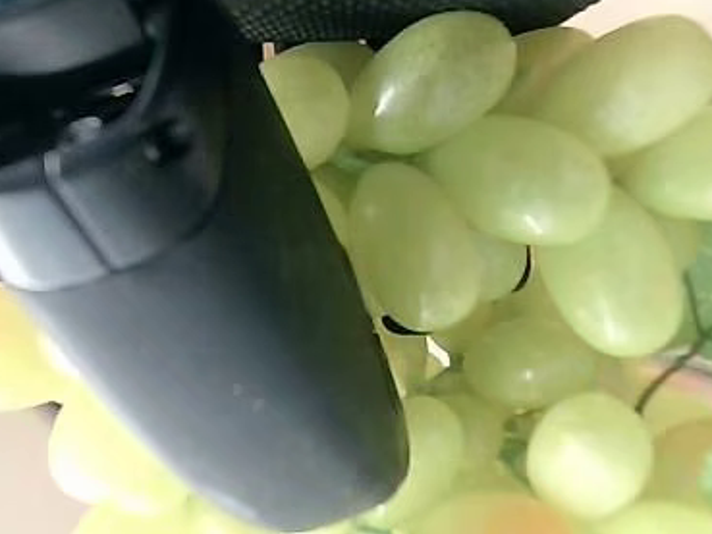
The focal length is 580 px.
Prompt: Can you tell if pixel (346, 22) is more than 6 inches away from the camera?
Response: nope

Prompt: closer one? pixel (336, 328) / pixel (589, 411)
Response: pixel (336, 328)

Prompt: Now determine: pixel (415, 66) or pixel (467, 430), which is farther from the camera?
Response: pixel (467, 430)

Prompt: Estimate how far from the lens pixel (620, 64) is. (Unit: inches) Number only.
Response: 3.7

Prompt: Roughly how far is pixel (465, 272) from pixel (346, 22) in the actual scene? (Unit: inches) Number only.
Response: 1.7

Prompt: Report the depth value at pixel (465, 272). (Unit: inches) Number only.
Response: 3.7

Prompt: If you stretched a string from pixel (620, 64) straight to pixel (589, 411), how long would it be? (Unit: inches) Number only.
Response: 2.3

